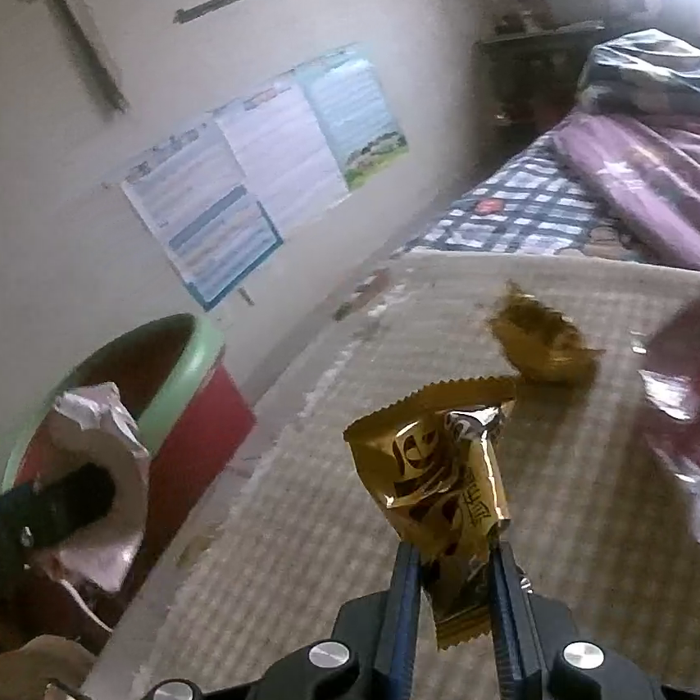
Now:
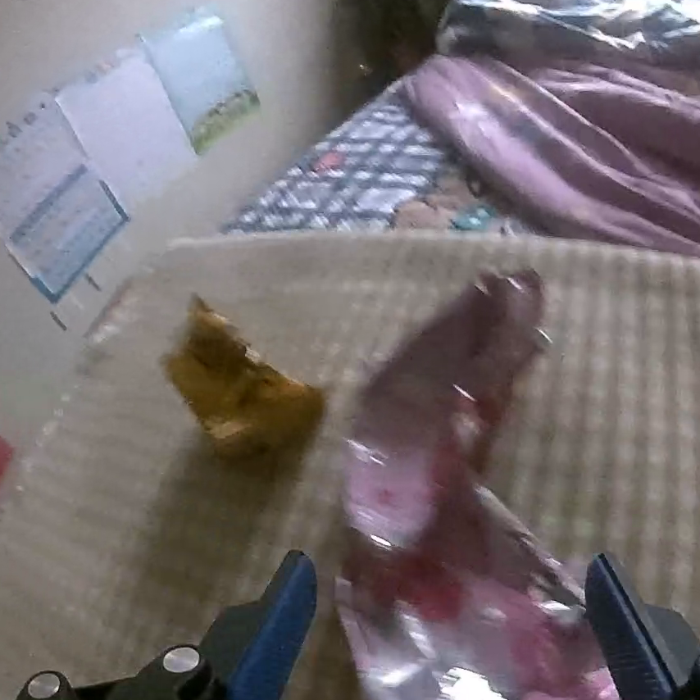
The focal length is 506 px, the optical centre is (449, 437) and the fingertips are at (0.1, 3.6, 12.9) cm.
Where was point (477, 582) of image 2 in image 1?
out of view
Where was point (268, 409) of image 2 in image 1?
[577, 355]
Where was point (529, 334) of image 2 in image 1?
out of view
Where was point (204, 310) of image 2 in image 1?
[512, 292]
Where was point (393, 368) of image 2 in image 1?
[663, 332]
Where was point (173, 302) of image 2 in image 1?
[442, 293]
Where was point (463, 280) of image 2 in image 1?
[674, 298]
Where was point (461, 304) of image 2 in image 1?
[697, 303]
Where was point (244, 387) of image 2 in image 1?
[564, 338]
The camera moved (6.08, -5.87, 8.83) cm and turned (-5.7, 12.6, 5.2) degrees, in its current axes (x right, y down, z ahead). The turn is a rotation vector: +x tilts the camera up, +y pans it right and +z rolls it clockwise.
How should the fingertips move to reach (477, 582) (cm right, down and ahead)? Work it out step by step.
In image 1: out of view, so can't triangulate
Depth by eye ≈ 12.2 cm
Right of the camera = (x - centre x) × depth / focal length = (477 - 449) × 12.2 / 506 = 0.7 cm
Down from the camera = (y - centre y) × depth / focal length = (582 - 437) × 12.2 / 506 = 3.5 cm
Offset = (right, down, depth) - fingertips = (0.7, 3.5, 12.2) - (0.1, 3.6, 12.9) = (0.6, -0.1, -0.7) cm
Would closing now pinch that exact spot? yes
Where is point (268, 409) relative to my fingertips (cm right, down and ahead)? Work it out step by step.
In image 1: (577, 355)
Lens distortion: small
Without the rotation = (577, 355) rotated by (5.7, -12.6, -5.2) degrees = (455, 299)
Shift in x = 455 - 268 = 187 px
Pixels from centre = 455 - 449 = 6 px
Depth = (focal length × move right - pixels from centre × move ahead) / shift = (506 × 6.08 - 6 × 8.83) / 187 = (3076.48 - 52.98) / 187 = 3023.5 / 187 = 16.2 cm
Right of the camera ≈ -6.1 cm
Down from the camera ≈ -1.0 cm
Offset = (right, down, depth) - fingertips = (-6.1, -1.0, 16.2) - (0.1, 3.6, 12.9) = (-6.2, -4.6, 3.3) cm
Would closing now pinch that exact spot? no
